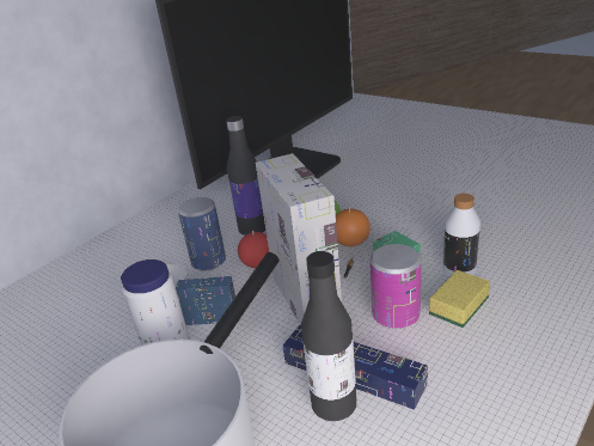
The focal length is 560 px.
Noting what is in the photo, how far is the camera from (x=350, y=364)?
0.66 m

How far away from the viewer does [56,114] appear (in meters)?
1.04

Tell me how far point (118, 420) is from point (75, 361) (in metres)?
0.19

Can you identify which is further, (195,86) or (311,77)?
(311,77)

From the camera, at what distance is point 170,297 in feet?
2.51

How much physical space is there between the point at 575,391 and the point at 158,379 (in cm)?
53.5

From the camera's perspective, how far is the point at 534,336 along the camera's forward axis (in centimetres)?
78.7

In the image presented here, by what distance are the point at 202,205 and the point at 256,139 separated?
0.28 metres

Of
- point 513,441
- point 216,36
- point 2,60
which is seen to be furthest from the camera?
point 216,36

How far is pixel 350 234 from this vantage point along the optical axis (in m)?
1.00

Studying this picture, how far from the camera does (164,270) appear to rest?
2.481 feet

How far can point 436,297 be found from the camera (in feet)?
2.74

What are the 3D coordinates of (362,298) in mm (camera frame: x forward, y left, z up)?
(901, -107, -123)

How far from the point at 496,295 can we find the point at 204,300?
459 millimetres

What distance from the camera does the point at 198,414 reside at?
72.3 cm

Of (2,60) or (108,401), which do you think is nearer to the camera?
(108,401)

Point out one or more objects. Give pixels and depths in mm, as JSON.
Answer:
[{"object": "box", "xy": [204, 299], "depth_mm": 859}, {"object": "bottle", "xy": [461, 237], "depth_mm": 876}, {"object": "jar", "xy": [153, 301], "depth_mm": 746}]

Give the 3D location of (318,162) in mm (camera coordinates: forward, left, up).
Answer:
(1348, -52, 147)
